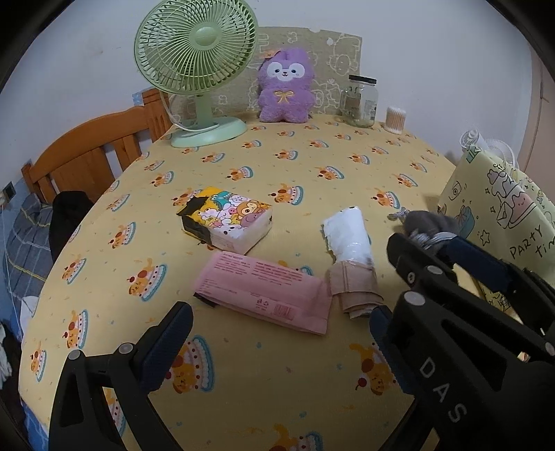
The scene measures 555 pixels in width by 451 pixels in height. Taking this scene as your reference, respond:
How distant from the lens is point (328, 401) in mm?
94

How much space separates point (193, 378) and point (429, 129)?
90.1 centimetres

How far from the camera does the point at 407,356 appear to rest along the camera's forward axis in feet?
0.15

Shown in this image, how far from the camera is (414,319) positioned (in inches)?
1.86

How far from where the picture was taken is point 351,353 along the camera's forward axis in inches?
4.50

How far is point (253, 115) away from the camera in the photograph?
1.689ft

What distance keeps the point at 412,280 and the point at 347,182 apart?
0.20 meters

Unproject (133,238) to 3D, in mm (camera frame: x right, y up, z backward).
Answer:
(-155, 5, -187)

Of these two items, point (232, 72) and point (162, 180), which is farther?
point (232, 72)

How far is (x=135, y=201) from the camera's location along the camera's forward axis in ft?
0.77

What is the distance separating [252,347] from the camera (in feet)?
0.39

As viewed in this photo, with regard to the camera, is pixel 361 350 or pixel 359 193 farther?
pixel 359 193

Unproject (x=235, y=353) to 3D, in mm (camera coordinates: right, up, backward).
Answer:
(-27, -67, -116)

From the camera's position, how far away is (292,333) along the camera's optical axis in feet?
0.41

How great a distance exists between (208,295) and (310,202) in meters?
0.14

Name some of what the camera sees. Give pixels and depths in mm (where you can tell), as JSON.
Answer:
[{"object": "purple plush", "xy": [284, 90], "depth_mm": 410}, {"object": "cartoon-printed tissue pack", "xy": [227, 219], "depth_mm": 165}, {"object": "cotton-swab cup", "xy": [395, 120], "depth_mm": 445}, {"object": "green desk fan", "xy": [196, 59]}, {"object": "glass jar", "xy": [361, 101]}, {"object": "wooden chair", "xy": [87, 160]}]

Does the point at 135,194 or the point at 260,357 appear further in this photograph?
the point at 135,194

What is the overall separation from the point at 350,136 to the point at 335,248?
355 mm
